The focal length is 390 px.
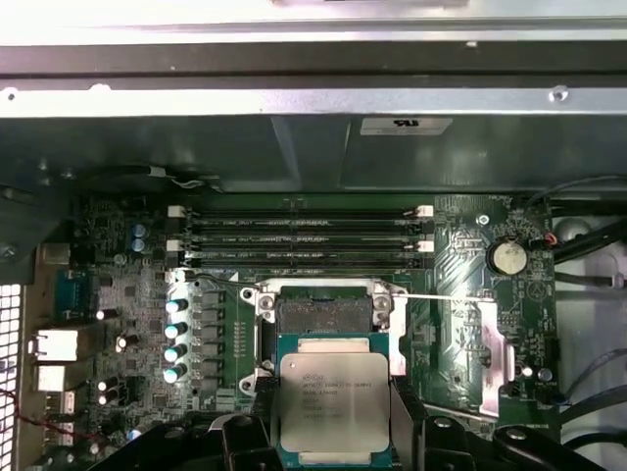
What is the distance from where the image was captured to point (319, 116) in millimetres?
97

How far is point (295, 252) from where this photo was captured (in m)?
0.242

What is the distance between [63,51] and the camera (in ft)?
0.321

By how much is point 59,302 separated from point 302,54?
0.219m

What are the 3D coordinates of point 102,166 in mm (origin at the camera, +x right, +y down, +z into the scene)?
(-101, -35, 187)

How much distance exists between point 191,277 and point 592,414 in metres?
0.269

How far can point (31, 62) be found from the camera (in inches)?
3.85

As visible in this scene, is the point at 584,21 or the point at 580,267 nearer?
the point at 584,21

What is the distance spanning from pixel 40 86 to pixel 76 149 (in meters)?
0.070

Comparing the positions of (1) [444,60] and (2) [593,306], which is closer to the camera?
(1) [444,60]

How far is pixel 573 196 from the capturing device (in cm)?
25.3

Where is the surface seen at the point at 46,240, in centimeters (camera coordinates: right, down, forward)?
(-15.3, 0.1, 22.2)

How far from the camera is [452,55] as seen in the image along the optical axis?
0.095 metres

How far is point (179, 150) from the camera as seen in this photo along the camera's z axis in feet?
0.547

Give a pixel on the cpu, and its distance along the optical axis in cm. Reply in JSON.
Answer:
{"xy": [333, 391], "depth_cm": 15.1}

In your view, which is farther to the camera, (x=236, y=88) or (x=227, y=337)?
(x=227, y=337)

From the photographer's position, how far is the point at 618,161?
0.174 metres

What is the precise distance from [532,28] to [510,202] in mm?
165
